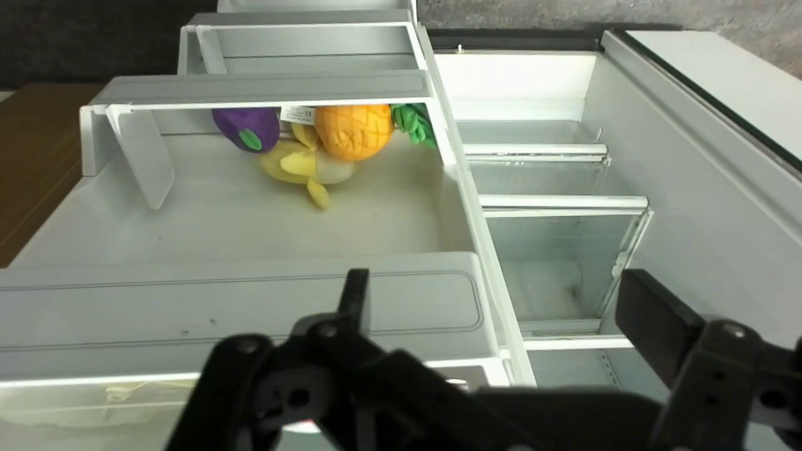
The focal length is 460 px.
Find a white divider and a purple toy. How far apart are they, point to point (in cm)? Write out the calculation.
White divider: at (143, 156), depth ≈ 55.1 cm
Purple toy: at (250, 128), depth ≈ 54.8 cm
Offset across the image ≈ 13.3 cm
Depth offset = 55.1 − 54.8 = 0.3 cm
Straight-line distance = √(offset across the image² + depth offset²) = √(13.3² + 0.3²) = 13.3 cm
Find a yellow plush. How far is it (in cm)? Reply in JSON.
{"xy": [307, 162], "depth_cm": 58.7}
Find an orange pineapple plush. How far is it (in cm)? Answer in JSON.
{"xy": [354, 131], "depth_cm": 52.8}
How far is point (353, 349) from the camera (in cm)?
10.9
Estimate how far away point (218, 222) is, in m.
0.601
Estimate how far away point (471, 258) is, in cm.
31.7
